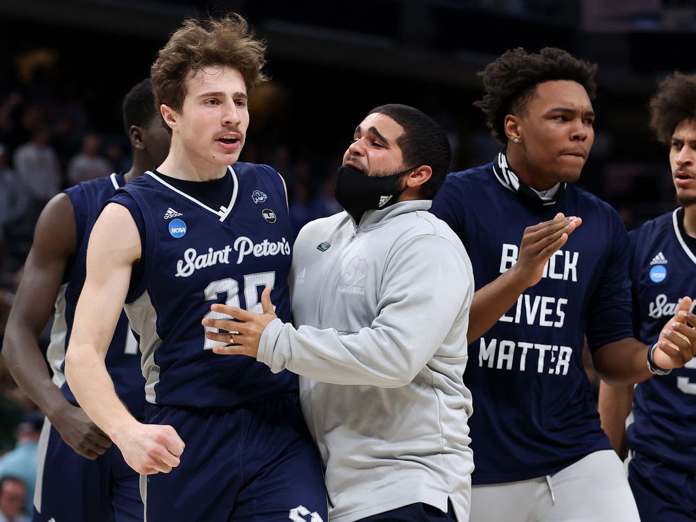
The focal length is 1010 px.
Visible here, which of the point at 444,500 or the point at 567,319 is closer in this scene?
the point at 444,500

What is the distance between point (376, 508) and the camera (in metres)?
3.22

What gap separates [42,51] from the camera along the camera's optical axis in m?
19.0

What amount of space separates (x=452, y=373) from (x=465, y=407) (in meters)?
0.14

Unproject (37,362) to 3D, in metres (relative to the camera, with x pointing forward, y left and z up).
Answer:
(4.17, 1.28, -0.42)

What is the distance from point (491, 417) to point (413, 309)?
1061mm

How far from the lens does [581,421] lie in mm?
4159

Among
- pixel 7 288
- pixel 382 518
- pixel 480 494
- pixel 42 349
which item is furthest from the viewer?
pixel 7 288

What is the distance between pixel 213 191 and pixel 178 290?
0.40 metres

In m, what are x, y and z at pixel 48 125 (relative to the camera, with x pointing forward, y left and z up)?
(15.81, 4.69, 2.13)

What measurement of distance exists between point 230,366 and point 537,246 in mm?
1173

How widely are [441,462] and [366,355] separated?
480 millimetres

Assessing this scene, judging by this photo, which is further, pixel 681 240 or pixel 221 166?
pixel 681 240

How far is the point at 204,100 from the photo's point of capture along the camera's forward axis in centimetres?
348

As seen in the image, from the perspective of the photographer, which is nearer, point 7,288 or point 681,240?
point 681,240

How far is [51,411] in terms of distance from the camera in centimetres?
399

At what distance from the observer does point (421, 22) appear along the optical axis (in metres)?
18.3

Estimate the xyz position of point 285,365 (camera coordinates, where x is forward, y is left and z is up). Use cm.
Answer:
(317, 20, -33)

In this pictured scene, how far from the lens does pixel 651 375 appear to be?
13.7ft

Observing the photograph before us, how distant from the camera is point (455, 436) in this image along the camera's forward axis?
132 inches

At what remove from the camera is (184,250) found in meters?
3.35

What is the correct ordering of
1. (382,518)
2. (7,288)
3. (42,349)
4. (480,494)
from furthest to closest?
(7,288) → (42,349) → (480,494) → (382,518)

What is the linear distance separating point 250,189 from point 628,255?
5.88 ft
